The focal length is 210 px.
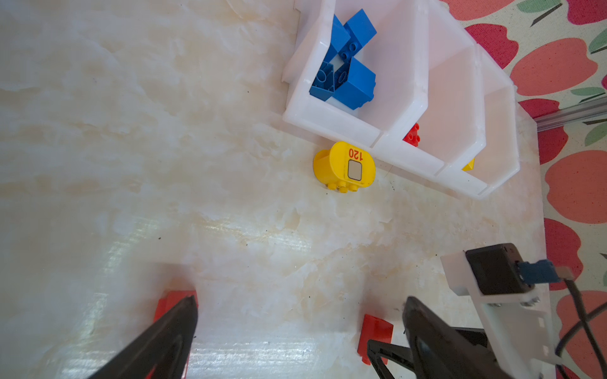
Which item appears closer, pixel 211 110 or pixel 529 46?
pixel 211 110

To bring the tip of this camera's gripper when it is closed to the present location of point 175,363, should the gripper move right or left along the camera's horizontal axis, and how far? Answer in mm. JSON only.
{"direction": "left", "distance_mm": 47}

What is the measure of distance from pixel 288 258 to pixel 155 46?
20.8 cm

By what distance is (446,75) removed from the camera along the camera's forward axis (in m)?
0.311

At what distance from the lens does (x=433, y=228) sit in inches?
12.98

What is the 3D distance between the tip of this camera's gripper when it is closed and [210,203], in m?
0.121

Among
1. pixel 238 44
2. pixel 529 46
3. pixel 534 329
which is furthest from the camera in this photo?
pixel 529 46

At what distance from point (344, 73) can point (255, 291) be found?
23.4cm

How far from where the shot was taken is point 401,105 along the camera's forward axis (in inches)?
8.65

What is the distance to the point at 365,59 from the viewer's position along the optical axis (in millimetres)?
291

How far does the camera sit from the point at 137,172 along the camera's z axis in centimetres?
16.0

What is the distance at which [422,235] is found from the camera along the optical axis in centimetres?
31.4

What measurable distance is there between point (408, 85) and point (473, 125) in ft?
0.400

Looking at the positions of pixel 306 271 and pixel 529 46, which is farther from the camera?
pixel 529 46

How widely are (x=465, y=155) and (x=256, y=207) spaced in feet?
0.888

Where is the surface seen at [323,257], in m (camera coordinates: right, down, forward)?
(0.025, 0.073, 0.229)

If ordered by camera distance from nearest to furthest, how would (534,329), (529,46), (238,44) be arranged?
(534,329), (238,44), (529,46)

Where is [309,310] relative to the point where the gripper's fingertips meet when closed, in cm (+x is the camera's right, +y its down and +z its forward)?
(1.1, 6.7, 11.9)

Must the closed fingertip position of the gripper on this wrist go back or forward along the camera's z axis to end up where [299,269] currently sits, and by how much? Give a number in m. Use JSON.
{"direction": "forward", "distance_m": 0.120}

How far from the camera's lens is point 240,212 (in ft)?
0.632

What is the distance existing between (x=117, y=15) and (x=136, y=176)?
120 millimetres

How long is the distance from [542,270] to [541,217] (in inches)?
25.32

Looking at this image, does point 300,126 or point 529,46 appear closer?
point 300,126

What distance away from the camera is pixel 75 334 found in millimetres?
134

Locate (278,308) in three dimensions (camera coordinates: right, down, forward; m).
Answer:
(-0.019, 0.108, 0.199)

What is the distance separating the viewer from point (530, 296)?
14.3cm

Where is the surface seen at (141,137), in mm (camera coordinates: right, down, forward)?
(-122, -34, 164)
